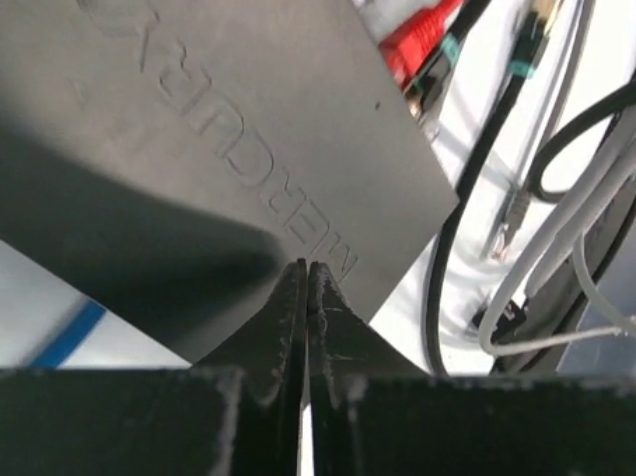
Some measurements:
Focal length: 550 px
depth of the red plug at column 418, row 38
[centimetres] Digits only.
17.7
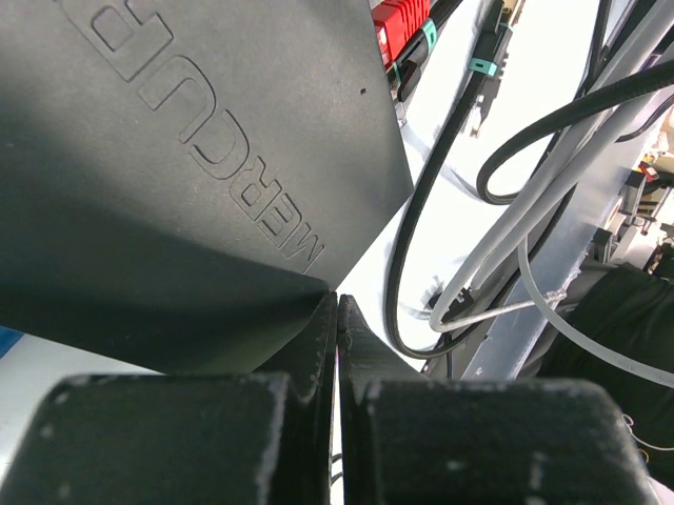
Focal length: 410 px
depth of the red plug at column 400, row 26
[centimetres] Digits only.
12.3
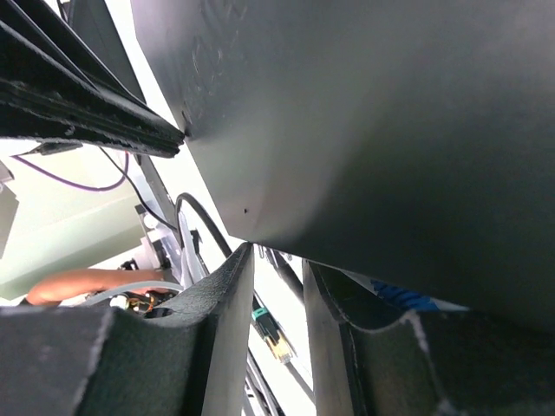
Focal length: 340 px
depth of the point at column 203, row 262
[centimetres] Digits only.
40.6
